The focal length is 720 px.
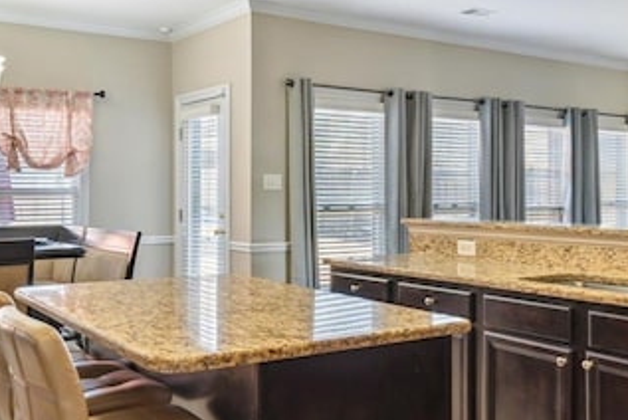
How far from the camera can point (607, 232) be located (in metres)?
3.20

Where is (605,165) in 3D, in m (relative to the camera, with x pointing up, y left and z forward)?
(0.48, -3.09, 7.87)

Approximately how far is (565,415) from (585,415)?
0.08 meters

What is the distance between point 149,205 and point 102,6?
5.70ft

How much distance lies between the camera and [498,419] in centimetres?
297

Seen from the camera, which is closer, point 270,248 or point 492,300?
point 492,300

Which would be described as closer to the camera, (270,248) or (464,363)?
(464,363)

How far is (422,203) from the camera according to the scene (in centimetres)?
612

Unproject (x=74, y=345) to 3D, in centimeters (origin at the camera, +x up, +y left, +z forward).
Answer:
(-102, 180, 530)

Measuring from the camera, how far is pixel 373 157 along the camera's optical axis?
5974 millimetres

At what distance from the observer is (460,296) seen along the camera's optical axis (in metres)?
3.09

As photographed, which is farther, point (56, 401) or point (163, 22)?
point (163, 22)

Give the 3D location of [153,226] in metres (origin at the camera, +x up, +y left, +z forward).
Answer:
(-0.15, 1.41, 6.21)

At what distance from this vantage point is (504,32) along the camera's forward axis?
652 cm

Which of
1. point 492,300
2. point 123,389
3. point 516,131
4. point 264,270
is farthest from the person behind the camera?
point 516,131

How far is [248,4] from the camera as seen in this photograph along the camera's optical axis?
5199 mm

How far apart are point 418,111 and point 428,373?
4.31m

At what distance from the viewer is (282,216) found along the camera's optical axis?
216 inches

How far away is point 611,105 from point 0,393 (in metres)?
7.36

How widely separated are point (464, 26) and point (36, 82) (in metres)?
3.62

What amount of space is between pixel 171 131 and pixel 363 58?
1789 millimetres

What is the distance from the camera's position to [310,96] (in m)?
5.49

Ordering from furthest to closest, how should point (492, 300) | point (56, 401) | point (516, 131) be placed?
point (516, 131) → point (492, 300) → point (56, 401)
